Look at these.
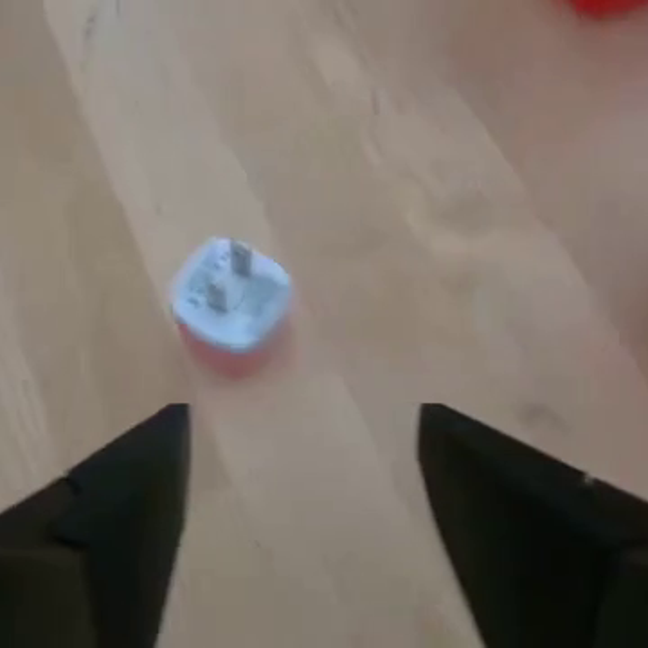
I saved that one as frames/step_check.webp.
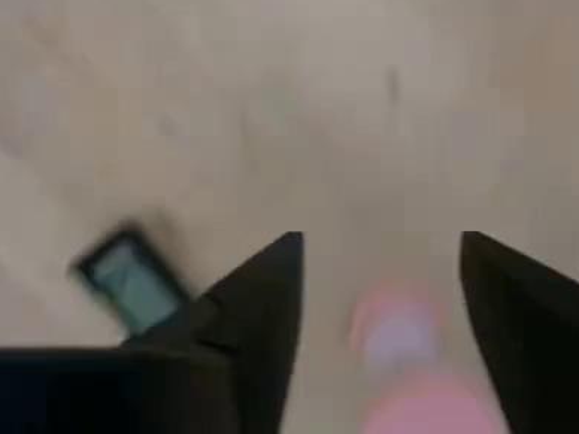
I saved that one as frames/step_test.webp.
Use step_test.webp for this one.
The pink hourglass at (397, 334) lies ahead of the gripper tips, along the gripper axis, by 3.9 inches.
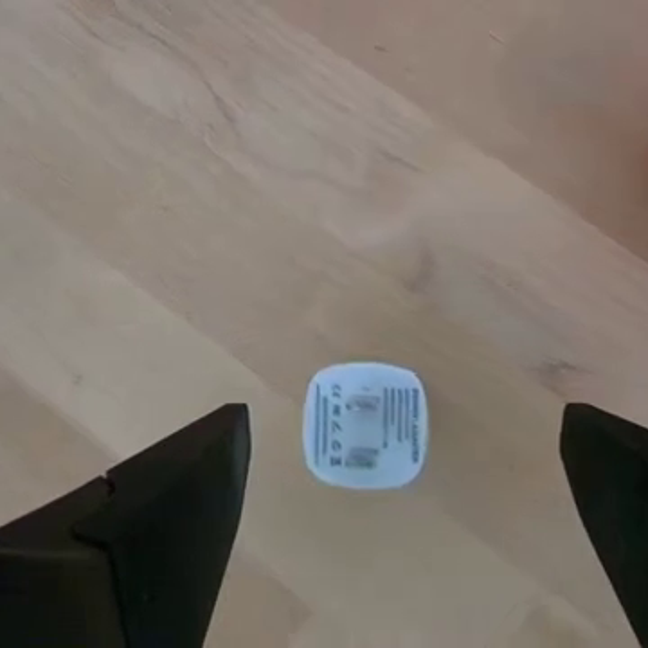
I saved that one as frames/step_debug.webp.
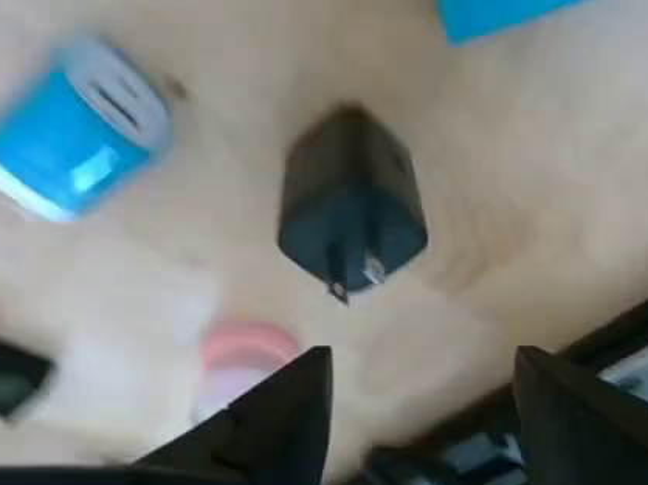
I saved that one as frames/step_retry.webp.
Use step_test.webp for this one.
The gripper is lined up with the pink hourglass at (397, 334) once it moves 0.8 inches right and 4.1 inches down.
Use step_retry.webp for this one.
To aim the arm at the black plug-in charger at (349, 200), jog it 0.7 inches left and 1.3 inches up.
